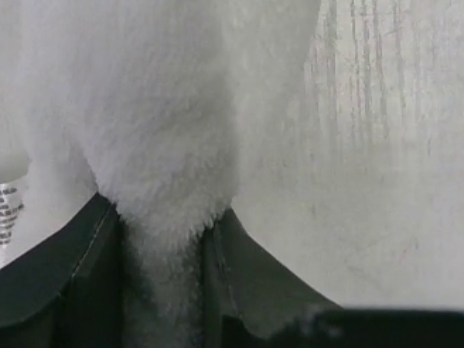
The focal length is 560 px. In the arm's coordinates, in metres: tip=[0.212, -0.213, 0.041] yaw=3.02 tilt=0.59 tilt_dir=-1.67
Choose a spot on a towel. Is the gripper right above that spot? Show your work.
Towel: pixel (157, 3)
Going straight down, the gripper lands at: (163, 200)
Offset right in the picture ~ 0.000 m
Offset up in the picture ~ 0.052 m
Picture right, in the arm's axes = (cos(yaw), sin(yaw)) = (cos(3.02), sin(3.02)) = (-0.993, 0.121)
Picture up, in the arm's axes = (-sin(yaw), cos(yaw)) = (-0.121, -0.993)
Move = offset right * picture right + offset up * picture up = 0.000 * (-0.993, 0.121) + 0.052 * (-0.121, -0.993) = (-0.006, -0.052) m
Target = tip + move = (0.212, -0.213) + (-0.006, -0.052) = (0.206, -0.265) m
Length of the move = sqrt((-0.006)**2 + (-0.052)**2) = 0.052 m
Lined up (within 0.02 m)? 0.052 >= 0.02, so no
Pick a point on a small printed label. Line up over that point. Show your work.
Small printed label: pixel (2, 205)
Going straight down, the gripper lands at: (163, 200)
Offset right in the picture ~ -0.048 m
Offset up in the picture ~ -0.007 m
Picture right, in the arm's axes = (cos(yaw), sin(yaw)) = (cos(3.02), sin(3.02)) = (-0.993, 0.121)
Picture up, in the arm's axes = (-sin(yaw), cos(yaw)) = (-0.121, -0.993)
Move = offset right * picture right + offset up * picture up = -0.048 * (-0.993, 0.121) + (-0.007) * (-0.121, -0.993) = (0.049, 0.001) m
Target = tip + move = (0.212, -0.213) + (0.049, 0.001) = (0.261, -0.212) m
Length of the move = sqrt(0.049**2 + 0.001**2) = 0.049 m
Lined up to begin with (within 0.02 m)? 0.049 >= 0.02, so no
